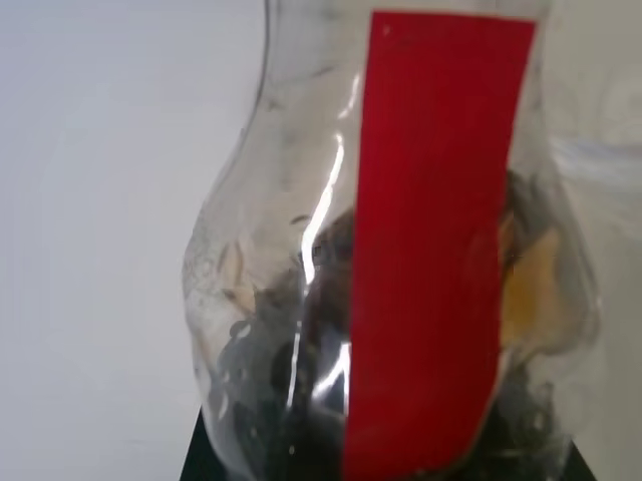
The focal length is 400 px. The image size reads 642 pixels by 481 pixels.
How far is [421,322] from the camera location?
0.116m

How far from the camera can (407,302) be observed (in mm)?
124

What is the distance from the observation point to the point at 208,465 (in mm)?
58

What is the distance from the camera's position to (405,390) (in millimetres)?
70

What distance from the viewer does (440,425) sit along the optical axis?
0.061m

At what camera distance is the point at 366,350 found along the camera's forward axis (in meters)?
0.087

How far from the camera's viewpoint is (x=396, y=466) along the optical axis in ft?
0.184

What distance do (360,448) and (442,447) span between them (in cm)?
1.2

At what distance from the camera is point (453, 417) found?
0.063 meters

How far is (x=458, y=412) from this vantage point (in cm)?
6.4

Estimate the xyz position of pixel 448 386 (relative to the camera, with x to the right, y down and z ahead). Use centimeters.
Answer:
(2.4, 2.7, 7.4)

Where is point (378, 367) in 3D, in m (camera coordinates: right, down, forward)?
(0.011, 0.025, 0.081)

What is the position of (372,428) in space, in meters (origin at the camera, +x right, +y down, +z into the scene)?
(0.008, 0.029, 0.061)
